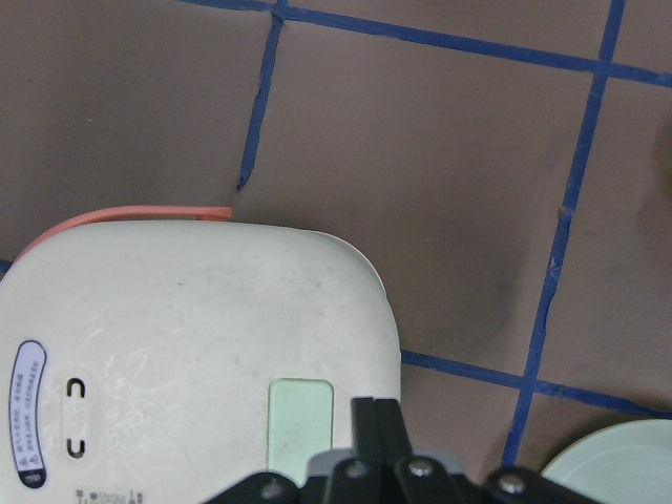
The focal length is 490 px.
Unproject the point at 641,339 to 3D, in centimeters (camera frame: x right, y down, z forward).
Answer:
(22.3, 6.8, 36.0)

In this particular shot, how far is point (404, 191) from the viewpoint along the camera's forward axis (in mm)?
371

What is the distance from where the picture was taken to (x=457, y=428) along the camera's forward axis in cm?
37.5

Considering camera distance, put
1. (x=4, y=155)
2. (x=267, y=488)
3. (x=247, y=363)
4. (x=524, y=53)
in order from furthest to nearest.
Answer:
(x=4, y=155), (x=524, y=53), (x=247, y=363), (x=267, y=488)

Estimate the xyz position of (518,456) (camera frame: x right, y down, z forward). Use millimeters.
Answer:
(135, 160, 372)

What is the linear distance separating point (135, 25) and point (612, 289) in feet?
1.38

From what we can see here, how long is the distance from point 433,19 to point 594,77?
0.414ft

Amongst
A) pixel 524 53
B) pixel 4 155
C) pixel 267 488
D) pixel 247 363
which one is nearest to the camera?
pixel 267 488

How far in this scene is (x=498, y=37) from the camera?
0.36m

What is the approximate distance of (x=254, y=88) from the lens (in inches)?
14.83

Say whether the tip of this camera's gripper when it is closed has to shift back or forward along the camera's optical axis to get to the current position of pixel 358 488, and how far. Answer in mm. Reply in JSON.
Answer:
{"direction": "back", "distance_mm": 53}

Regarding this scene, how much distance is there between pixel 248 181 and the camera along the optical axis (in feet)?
1.25

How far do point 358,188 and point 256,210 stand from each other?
0.08 meters

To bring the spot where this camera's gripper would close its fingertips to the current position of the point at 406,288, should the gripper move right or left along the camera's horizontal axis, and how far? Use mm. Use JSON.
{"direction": "right", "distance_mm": 39}

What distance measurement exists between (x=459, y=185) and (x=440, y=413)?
0.18 m

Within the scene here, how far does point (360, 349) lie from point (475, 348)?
20.3 cm

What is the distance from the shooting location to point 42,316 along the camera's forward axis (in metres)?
0.20

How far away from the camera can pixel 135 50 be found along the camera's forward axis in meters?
0.38

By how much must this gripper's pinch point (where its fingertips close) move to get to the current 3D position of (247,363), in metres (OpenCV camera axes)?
(-0.049, -0.014, 0.033)

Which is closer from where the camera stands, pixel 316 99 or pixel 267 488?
pixel 267 488

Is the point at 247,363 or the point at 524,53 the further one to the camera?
the point at 524,53

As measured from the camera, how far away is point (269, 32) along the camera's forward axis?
0.37 m

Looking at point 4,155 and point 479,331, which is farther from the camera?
point 4,155

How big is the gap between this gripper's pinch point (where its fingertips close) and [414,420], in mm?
234

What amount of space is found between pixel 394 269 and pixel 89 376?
0.23 meters

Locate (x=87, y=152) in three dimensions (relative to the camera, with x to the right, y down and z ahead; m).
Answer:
(-0.205, -0.077, 0.389)

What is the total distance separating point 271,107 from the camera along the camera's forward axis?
1.235 ft
